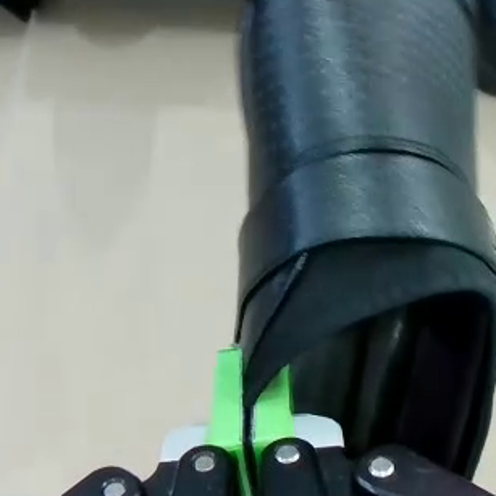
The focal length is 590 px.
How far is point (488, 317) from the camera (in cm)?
12.5
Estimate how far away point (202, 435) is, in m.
0.120
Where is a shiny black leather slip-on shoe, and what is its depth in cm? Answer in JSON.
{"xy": [374, 267], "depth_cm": 11.9}
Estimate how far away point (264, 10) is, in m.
0.152
